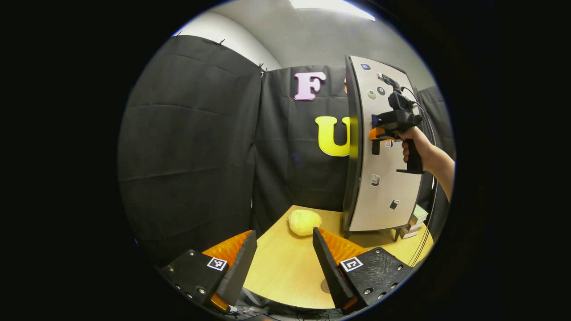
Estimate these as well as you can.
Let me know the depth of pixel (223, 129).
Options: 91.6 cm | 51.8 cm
91.6 cm
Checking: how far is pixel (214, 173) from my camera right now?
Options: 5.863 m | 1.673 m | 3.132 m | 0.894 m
0.894 m
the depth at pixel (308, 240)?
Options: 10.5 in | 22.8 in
22.8 in
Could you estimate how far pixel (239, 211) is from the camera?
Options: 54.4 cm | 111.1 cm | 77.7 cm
111.1 cm
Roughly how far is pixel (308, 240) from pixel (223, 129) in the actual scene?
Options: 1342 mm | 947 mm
947 mm
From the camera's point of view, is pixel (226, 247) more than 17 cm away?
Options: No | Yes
No
